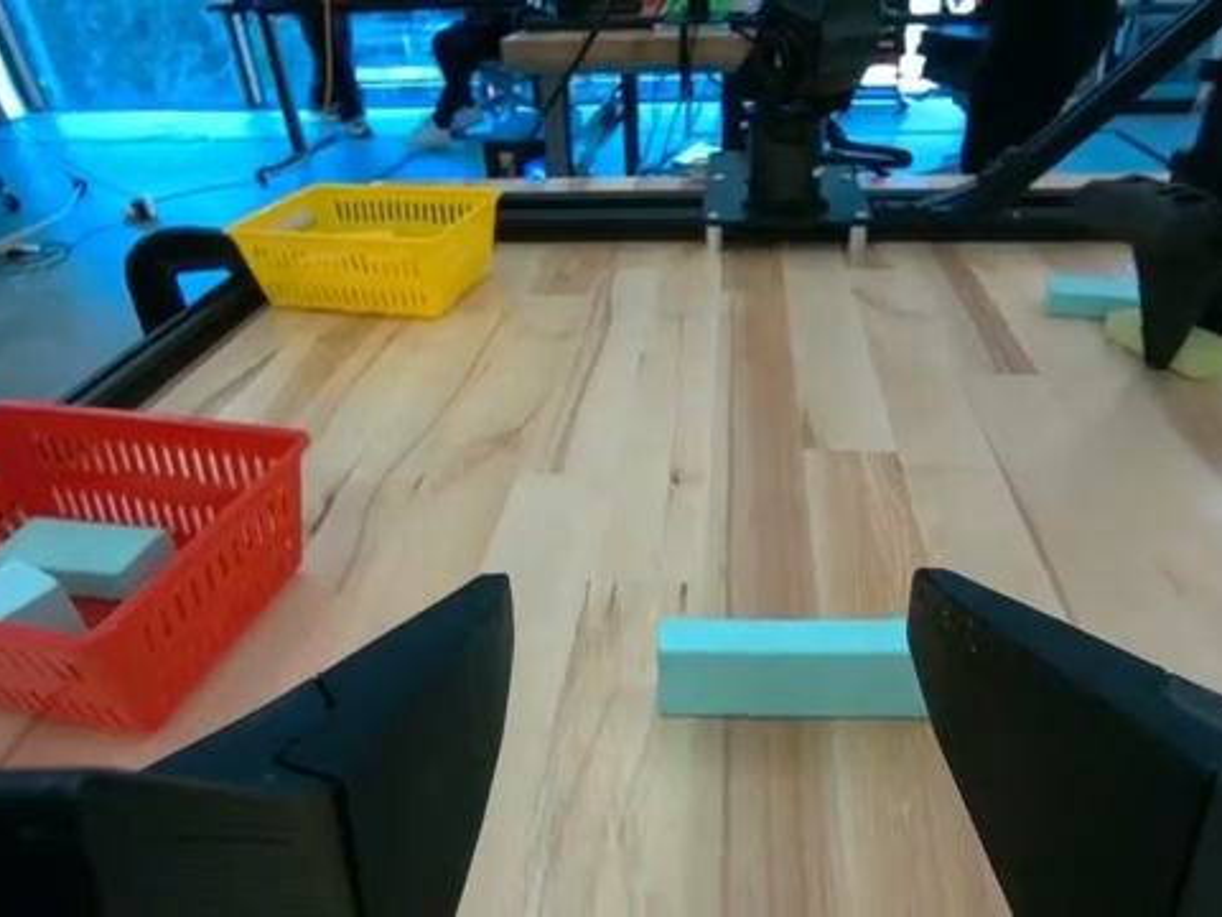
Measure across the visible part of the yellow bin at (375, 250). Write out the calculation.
Physical span ~ 16.2 cm
Edges: (243, 252), (492, 252)
Span in the image = 492 - 243 = 249 px
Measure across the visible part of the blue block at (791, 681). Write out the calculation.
Physical span ~ 3.1 cm
Edges: (791, 620), (791, 717)
Span in the image = 717 - 620 = 97 px
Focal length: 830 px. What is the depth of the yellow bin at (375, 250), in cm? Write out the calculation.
Distance from the camera = focal length * physical span / span in the image = 830 * 16.2 / 249 = 54.0 cm
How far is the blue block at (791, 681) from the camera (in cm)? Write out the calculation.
Distance from the camera = focal length * physical span / span in the image = 830 * 3.1 / 97 = 26.5 cm
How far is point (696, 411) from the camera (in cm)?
42.6
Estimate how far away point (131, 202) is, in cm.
342.4
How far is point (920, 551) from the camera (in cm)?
32.9
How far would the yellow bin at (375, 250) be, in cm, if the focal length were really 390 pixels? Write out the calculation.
Distance from the camera = focal length * physical span / span in the image = 390 * 16.2 / 249 = 25.4 cm
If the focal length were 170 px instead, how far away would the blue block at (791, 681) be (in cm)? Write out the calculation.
Distance from the camera = focal length * physical span / span in the image = 170 * 3.1 / 97 = 5.4 cm
